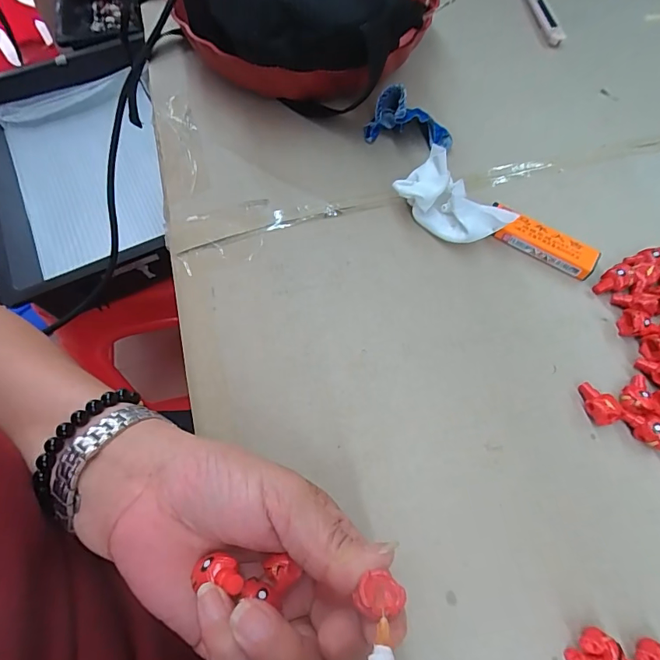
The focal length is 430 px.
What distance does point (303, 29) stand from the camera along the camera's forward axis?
0.299 m

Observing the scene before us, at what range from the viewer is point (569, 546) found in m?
0.230

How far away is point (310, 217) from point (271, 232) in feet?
0.105

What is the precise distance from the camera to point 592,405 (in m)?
0.254

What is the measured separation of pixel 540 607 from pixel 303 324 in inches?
7.94

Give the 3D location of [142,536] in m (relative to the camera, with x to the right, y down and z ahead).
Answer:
(-0.077, 0.085, 0.177)

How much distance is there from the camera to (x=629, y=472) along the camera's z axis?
24.6cm

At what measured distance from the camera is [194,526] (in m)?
0.177

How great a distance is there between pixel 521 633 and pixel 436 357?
0.488 feet

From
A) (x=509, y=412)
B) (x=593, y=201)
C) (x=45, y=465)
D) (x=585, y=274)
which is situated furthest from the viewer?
(x=593, y=201)

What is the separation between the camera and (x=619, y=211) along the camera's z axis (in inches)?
13.28

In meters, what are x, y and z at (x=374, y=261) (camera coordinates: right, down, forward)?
(0.032, -0.049, 0.307)

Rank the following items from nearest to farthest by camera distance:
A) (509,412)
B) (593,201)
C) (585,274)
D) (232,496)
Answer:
(232,496), (509,412), (585,274), (593,201)

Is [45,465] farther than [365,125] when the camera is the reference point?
No

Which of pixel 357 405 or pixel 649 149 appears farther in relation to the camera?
pixel 649 149

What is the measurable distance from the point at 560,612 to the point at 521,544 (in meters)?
0.033

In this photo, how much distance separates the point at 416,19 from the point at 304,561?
376 millimetres

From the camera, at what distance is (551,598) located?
8.65 inches

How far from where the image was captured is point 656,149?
0.363 m

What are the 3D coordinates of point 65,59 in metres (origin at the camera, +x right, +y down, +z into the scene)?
(-0.413, -0.423, 0.677)

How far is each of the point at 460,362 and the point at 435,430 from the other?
0.047 metres

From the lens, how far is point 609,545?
9.08 inches

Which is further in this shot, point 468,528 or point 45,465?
point 468,528
